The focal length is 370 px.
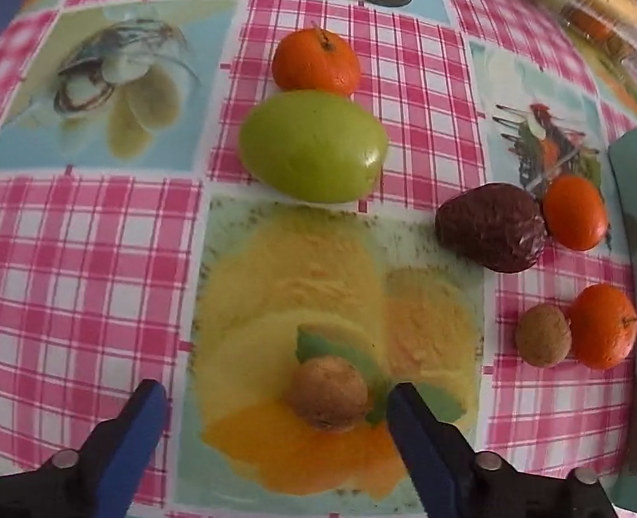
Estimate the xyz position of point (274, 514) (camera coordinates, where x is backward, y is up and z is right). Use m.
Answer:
(-0.107, -0.090, -0.013)

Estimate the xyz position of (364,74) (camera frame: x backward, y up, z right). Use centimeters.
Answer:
(-16.0, 8.8, 2.4)

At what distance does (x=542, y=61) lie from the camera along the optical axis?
18.9 cm

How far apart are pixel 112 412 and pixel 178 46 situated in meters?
0.166

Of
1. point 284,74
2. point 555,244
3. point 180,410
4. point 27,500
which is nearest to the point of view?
point 27,500

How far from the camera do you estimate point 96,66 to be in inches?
5.52

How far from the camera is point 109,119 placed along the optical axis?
13.4 cm

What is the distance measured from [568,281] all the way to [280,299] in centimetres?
14.2

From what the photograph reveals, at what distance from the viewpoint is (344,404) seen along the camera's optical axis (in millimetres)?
103

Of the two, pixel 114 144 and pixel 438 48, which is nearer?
pixel 114 144

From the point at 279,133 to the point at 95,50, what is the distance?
0.420 feet

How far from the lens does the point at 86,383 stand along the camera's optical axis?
0.350 feet

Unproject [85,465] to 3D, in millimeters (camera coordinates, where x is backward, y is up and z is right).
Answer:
(-59, -45, -50)

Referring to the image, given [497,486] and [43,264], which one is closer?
[497,486]

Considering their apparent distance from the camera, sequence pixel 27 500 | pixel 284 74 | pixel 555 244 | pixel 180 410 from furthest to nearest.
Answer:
pixel 555 244 > pixel 284 74 > pixel 180 410 > pixel 27 500

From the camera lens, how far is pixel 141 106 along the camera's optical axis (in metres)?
0.138

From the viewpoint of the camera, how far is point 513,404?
132 mm

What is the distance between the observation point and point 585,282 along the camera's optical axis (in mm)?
155

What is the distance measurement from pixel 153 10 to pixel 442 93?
6.30 inches

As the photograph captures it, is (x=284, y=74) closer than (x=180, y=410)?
No

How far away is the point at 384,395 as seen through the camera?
12.4cm

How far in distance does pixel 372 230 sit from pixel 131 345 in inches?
3.86

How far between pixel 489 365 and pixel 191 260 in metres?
0.123
